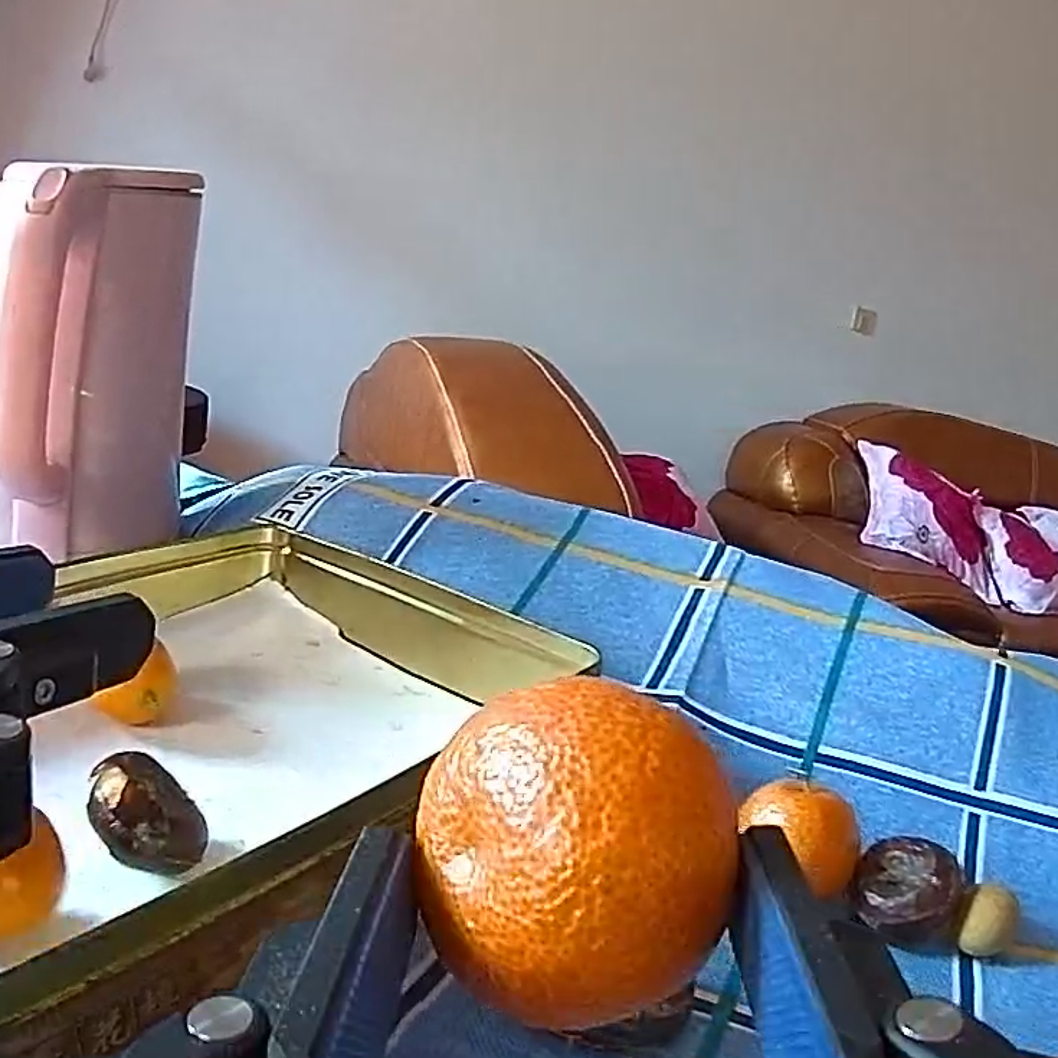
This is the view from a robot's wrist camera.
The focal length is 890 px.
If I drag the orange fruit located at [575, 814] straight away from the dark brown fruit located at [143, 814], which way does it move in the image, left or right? right
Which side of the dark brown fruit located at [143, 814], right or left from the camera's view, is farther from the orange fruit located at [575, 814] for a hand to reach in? left
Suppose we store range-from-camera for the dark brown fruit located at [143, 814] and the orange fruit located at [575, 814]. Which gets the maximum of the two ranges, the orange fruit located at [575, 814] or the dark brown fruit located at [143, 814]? the dark brown fruit
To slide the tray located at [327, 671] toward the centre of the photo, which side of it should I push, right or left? left
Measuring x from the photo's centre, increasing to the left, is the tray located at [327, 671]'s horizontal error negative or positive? positive
